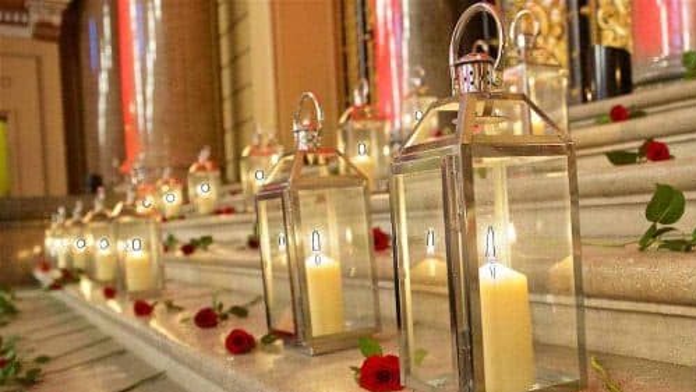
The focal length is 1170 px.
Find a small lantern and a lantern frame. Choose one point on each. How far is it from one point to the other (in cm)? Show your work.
Small lantern: at (317, 243), depth ~ 176.8 cm
Lantern frame: at (294, 235), depth ~ 176.4 cm
Difference in the image plane ~ 3.6 cm
Depth difference = 176.8 - 176.4 = 0.4 cm
Total distance = sqrt(difference in the image plane**2 + depth difference**2) = sqrt(3.6**2 + 0.4**2) = 3.6 cm
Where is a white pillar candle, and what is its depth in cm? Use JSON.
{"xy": [324, 295], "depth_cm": 176.7}
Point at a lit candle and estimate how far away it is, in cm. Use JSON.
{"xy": [505, 328], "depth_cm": 131.8}
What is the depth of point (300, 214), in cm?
177.4
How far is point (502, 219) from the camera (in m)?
1.332
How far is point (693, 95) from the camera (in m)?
2.527
